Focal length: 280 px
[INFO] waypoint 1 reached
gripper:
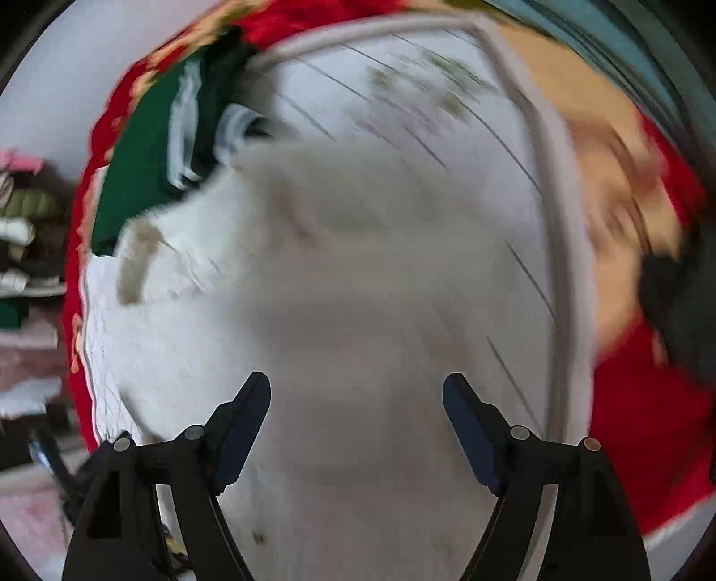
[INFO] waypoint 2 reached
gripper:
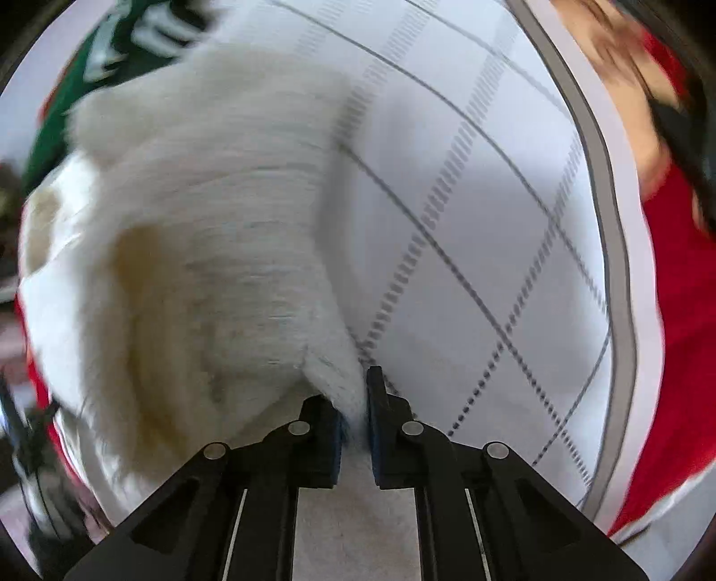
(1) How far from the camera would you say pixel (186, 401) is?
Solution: It's about 11.2cm away.
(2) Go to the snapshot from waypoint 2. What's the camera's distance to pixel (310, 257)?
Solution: That's 11.1cm.
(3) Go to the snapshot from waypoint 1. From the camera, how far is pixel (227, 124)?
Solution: It's about 16.0cm away.
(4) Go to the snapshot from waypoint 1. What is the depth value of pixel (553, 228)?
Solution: Roughly 11.0cm from the viewpoint.
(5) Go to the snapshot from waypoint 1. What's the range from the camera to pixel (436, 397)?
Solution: Close to 12.4cm.
